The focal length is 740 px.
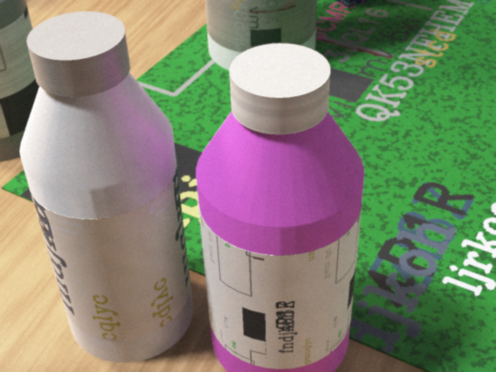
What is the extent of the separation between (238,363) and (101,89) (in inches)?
4.61

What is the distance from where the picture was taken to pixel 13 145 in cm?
39.3

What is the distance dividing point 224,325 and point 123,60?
103mm

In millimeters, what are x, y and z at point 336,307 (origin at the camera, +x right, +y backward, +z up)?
(31, -262, -43)

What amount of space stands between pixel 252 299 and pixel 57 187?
0.242ft

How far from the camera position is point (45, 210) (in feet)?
0.82

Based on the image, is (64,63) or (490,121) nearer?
(64,63)

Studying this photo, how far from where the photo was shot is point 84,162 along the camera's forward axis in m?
0.23

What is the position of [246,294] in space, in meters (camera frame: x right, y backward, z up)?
(-0.001, -0.250, -0.037)

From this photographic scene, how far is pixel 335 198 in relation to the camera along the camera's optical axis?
229 mm

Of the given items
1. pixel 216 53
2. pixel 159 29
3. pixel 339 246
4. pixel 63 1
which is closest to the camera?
pixel 339 246

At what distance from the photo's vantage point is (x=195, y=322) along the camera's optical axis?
1.020ft

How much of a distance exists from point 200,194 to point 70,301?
0.08 metres

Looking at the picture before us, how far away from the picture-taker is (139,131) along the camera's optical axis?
0.24m

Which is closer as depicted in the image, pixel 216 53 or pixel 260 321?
pixel 260 321

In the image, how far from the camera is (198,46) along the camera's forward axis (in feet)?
1.57

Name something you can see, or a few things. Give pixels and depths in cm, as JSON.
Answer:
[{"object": "bottle", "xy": [106, 191], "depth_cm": 23.8}]

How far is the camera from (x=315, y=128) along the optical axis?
0.734ft
